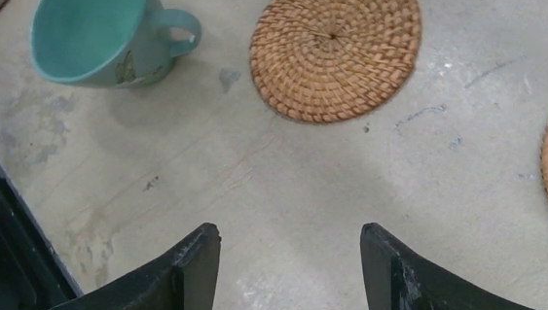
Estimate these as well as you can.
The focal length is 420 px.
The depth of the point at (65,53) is 29.8 centimeters.
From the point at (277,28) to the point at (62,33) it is 14.9 centimeters.
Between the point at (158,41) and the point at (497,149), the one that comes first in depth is the point at (497,149).
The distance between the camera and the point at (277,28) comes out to 27.6 centimeters.
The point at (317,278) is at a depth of 22.7 centimeters.
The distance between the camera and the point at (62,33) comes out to 30.0 centimeters.
